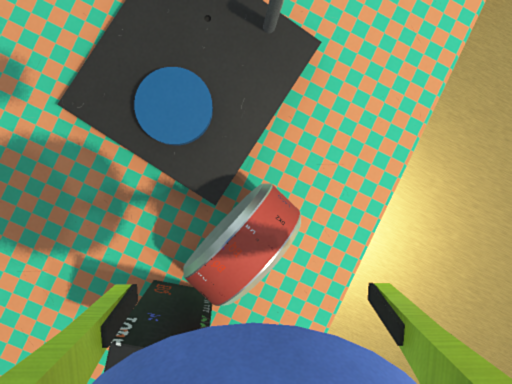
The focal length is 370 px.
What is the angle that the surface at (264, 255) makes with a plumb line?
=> ~81 degrees
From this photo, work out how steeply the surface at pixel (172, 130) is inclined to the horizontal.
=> ~0 degrees
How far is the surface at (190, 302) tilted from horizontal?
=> ~90 degrees
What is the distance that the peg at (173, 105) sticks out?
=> ~1 centimeter
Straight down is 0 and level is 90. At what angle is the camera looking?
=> ~5 degrees
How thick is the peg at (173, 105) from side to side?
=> ~5 centimeters
